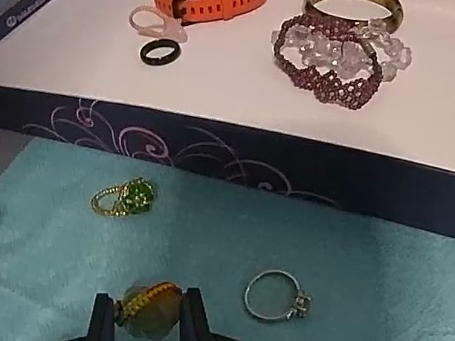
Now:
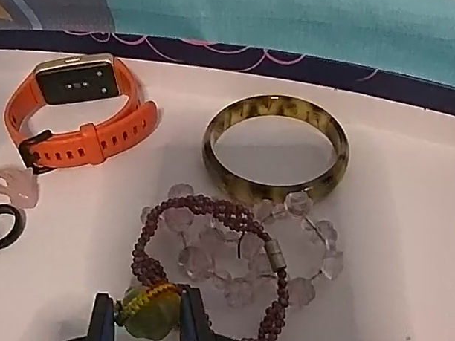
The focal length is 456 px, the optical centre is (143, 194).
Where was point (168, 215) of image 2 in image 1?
[292, 33]
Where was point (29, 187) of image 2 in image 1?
[179, 32]
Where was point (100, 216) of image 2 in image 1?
[238, 44]
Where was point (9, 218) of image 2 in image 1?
[167, 49]
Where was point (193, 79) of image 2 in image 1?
out of view
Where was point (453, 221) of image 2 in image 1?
out of view
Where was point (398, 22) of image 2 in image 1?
out of view
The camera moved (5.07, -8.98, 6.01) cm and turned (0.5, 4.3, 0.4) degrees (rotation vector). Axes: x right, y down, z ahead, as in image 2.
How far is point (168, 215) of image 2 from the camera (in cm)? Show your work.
Match in image 1: (292, 33)
Lens distortion: too large to triangulate
Estimated depth ~ 16.2 cm
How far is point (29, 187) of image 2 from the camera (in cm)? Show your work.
Match in image 1: (179, 32)
Lens distortion: too large to triangulate
Estimated depth ~ 19.3 cm
